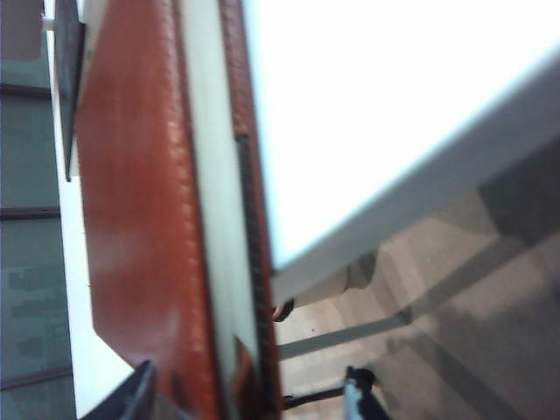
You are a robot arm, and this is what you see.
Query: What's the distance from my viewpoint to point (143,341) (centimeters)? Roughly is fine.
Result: 13
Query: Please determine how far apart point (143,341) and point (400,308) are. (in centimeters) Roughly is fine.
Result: 100
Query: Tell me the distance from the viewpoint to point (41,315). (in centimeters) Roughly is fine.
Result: 250
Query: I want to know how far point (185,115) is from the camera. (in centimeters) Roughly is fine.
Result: 9
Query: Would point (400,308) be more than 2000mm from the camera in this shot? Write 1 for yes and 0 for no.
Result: 0
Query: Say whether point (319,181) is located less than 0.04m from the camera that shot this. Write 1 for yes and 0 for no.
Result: 0
